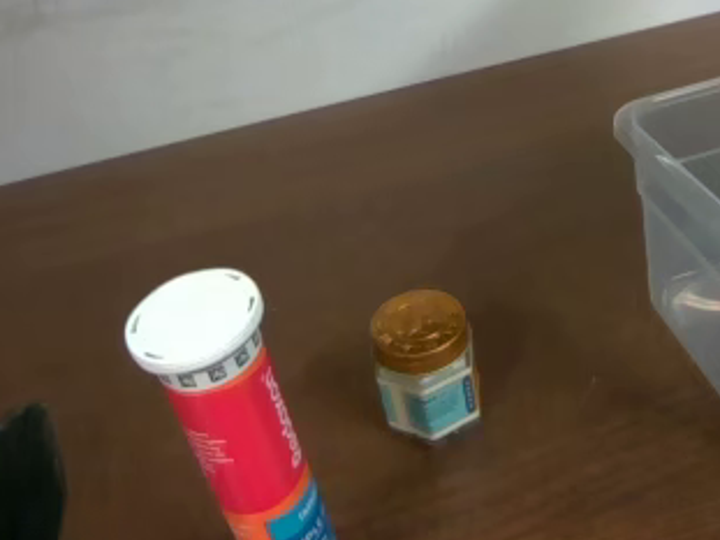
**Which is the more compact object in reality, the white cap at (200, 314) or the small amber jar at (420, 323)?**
white cap

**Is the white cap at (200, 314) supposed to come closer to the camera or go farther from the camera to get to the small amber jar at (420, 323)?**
farther

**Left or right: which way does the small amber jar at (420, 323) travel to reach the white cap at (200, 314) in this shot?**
left

